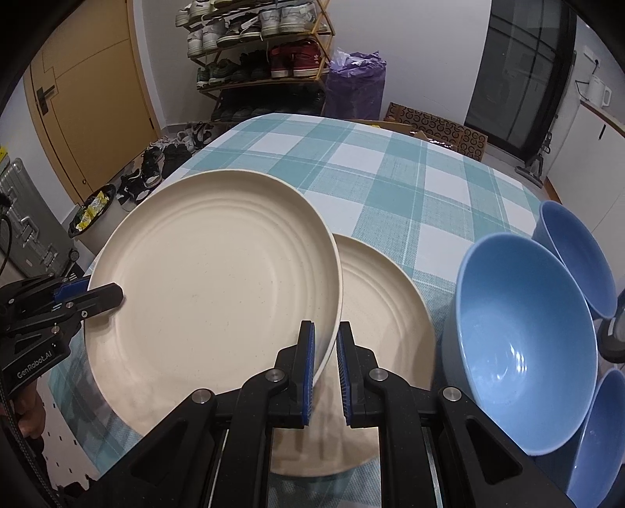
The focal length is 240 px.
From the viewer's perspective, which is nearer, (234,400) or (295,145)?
(234,400)

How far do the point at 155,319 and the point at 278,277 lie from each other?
9.6 centimetres

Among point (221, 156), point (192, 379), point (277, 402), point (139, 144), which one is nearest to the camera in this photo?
point (277, 402)

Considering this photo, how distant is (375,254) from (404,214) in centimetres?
12.3

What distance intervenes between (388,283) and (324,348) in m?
0.091

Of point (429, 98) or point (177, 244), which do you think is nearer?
point (177, 244)

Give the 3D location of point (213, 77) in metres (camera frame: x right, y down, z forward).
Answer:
(-0.517, -0.904, 0.763)

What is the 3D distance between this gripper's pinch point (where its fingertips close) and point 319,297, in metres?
0.022

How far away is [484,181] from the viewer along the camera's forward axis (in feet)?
1.119

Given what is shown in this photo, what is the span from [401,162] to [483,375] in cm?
32.9

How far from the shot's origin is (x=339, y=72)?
1.982 ft

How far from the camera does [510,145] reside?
1.212m

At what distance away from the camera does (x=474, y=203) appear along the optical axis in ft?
0.994

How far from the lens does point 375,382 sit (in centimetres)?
7.2

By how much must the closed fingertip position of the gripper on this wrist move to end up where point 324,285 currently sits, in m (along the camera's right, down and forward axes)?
(-0.001, -0.028, 0.007)

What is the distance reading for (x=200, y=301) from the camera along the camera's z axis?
0.477ft

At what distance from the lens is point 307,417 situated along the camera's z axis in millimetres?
64

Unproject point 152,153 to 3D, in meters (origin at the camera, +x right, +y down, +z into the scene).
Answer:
(-1.095, -0.744, 1.102)

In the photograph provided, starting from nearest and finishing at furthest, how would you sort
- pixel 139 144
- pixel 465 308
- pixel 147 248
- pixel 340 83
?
1. pixel 147 248
2. pixel 465 308
3. pixel 340 83
4. pixel 139 144

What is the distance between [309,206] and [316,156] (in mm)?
245

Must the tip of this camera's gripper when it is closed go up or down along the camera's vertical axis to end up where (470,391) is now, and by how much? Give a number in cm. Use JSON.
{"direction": "down", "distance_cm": 2.3}

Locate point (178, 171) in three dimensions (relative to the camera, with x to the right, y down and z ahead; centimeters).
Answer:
(-25.7, -17.5, 34.2)

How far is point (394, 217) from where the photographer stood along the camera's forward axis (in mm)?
276

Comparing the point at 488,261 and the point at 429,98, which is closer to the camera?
the point at 488,261

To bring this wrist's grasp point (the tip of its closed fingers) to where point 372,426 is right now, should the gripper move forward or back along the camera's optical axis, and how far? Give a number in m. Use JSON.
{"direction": "back", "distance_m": 0.066}

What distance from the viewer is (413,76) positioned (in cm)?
74.6

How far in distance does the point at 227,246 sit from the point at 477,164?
47.3cm
